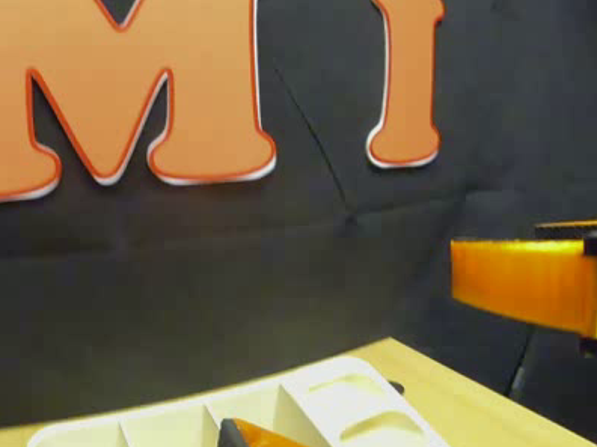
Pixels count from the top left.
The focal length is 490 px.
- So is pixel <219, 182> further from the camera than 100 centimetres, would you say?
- No.
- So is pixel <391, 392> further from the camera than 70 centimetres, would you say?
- No.
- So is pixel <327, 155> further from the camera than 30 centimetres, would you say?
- Yes.
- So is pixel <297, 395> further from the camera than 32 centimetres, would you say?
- Yes.
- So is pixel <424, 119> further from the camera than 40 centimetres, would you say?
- Yes.
